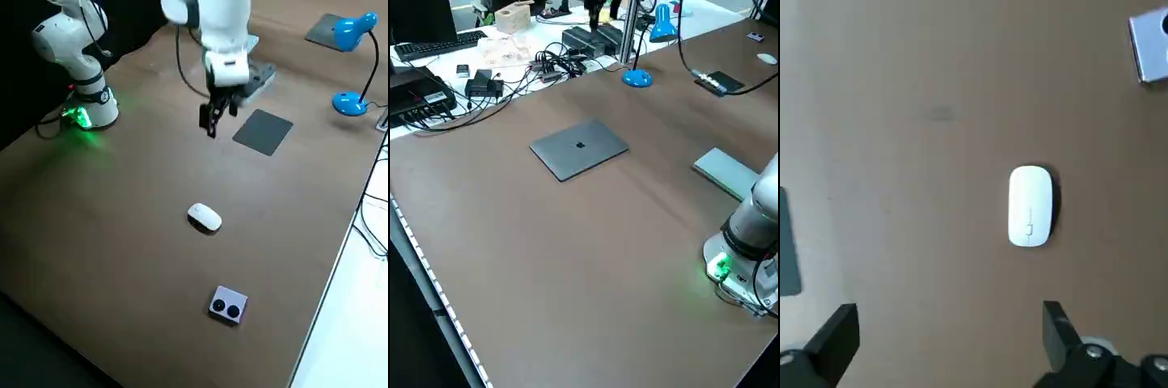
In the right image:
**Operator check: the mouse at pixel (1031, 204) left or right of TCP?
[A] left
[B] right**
[B]

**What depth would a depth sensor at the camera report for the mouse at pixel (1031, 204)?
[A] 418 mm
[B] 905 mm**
[A]

